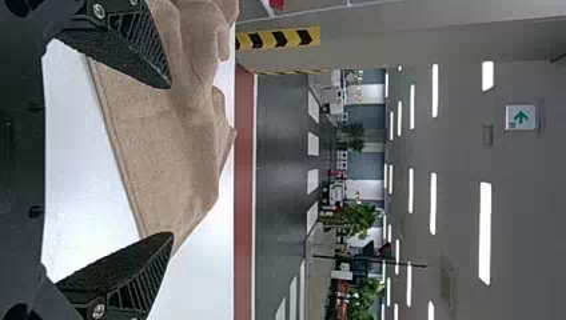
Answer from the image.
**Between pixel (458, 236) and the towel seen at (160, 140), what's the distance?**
5.27 m

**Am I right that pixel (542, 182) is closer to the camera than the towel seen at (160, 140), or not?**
no

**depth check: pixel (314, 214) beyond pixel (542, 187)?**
yes

